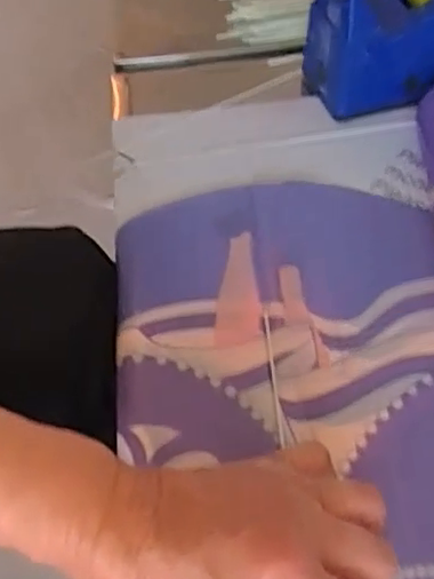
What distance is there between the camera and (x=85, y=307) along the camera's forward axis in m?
0.411

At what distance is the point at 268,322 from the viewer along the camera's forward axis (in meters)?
0.410

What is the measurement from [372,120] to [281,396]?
0.771ft

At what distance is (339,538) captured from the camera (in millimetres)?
300

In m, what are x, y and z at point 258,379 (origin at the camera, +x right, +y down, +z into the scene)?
(0.023, 0.047, 0.392)

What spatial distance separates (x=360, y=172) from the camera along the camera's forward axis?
1.582 ft

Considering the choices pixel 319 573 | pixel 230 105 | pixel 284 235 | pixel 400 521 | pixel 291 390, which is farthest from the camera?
pixel 230 105

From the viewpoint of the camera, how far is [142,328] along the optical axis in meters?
0.411

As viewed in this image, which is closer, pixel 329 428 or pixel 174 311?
pixel 329 428

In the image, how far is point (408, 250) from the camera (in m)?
0.470

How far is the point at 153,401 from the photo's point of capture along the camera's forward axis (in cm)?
38.7

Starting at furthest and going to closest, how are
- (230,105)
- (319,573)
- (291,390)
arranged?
(230,105) → (291,390) → (319,573)

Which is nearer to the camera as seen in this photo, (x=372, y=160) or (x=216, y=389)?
(x=216, y=389)

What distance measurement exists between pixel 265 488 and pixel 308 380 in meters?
0.090

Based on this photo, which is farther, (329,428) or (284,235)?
(284,235)

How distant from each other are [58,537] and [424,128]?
363mm

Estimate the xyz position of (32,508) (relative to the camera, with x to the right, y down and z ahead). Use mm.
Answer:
(-69, 81, 276)

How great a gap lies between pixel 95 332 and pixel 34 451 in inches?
5.00

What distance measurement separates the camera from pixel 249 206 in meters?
0.472

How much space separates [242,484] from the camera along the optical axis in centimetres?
31.0

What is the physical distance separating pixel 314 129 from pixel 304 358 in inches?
7.52

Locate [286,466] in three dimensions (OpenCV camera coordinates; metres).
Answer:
(0.031, 0.077, 0.327)

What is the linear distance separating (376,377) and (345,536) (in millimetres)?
109
